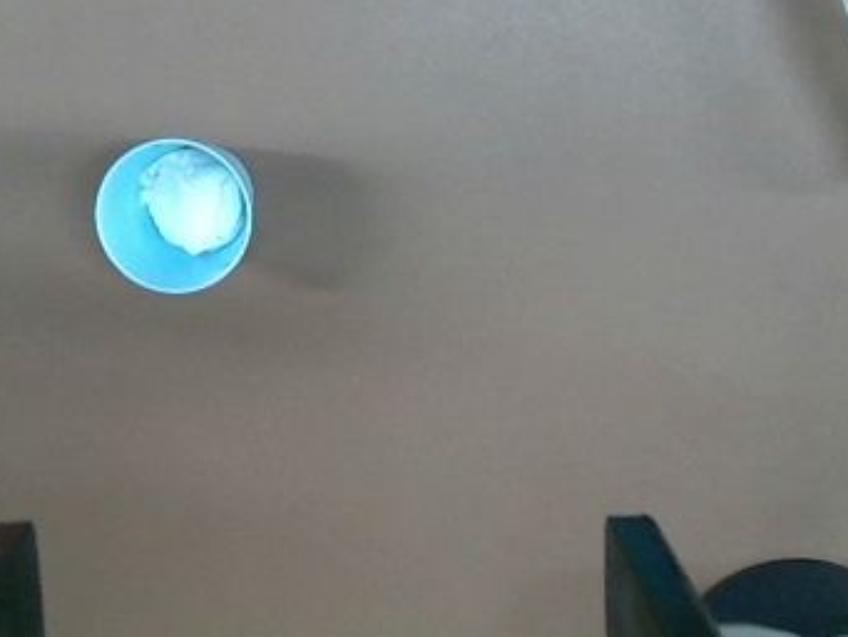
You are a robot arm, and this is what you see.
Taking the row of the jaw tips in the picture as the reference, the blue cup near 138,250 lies above it.
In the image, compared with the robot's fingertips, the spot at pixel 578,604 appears lower.
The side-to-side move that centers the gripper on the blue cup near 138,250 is 12.1 cm left.
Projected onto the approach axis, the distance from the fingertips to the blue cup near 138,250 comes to 35.5 cm.
